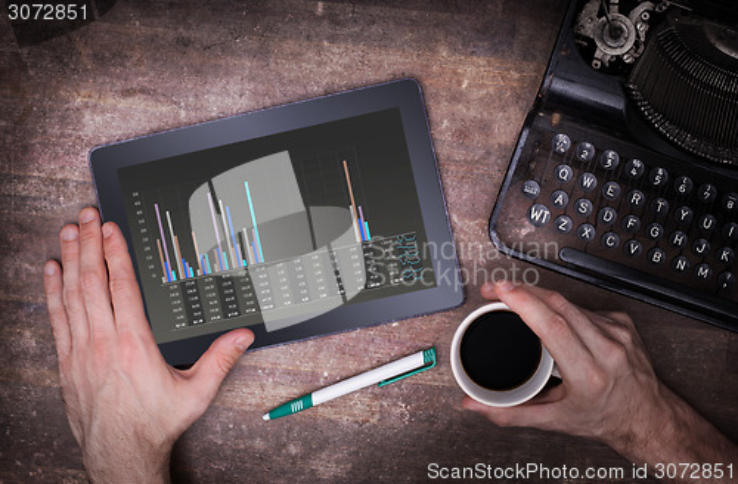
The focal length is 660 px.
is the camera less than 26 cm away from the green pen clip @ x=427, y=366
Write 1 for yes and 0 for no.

0

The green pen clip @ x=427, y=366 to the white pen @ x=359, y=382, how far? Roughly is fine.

approx. 5 cm

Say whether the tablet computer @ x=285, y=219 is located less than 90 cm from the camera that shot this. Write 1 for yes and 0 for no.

1

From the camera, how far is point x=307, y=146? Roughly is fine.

approx. 49 cm

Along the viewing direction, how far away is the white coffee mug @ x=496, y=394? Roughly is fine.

approx. 46 cm

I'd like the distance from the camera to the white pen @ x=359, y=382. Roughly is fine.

approx. 50 cm

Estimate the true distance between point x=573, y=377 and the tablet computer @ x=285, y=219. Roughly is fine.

approx. 23 cm

